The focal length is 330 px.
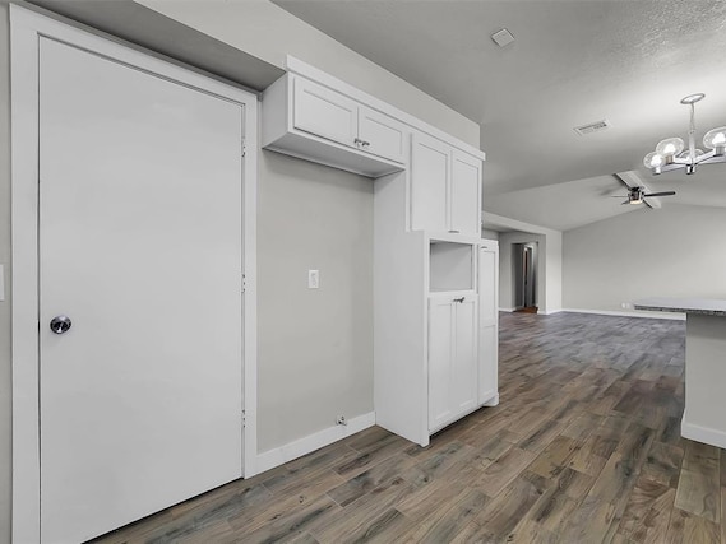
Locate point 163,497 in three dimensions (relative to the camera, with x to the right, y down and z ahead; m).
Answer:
(-0.98, 1.11, 1.60)

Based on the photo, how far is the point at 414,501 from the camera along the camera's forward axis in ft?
5.61

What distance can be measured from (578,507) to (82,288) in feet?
8.41

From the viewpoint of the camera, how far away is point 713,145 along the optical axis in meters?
2.99

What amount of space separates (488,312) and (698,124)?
2751 mm

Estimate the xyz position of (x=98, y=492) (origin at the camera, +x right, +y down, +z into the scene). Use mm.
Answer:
(-1164, 971, 1423)

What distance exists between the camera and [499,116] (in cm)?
298

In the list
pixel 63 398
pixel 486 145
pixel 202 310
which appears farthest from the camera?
pixel 486 145

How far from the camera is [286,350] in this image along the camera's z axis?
2046 mm

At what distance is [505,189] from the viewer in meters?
5.71

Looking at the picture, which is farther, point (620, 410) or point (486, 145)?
point (486, 145)

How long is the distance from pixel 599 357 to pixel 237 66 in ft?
18.2

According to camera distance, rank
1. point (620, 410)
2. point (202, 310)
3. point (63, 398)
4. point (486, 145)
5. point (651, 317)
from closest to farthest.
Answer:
point (63, 398) → point (202, 310) → point (620, 410) → point (486, 145) → point (651, 317)

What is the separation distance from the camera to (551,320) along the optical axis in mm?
8430

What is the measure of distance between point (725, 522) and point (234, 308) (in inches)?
103

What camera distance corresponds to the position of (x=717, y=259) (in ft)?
27.1

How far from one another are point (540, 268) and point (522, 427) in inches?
331

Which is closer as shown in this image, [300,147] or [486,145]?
[300,147]

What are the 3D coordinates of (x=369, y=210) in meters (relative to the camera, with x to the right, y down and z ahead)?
(0.05, -0.47, 2.50)

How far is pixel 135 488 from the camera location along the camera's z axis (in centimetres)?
152

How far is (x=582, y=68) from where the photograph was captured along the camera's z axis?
7.47 feet

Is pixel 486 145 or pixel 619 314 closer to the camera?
pixel 486 145

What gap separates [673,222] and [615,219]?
3.96ft
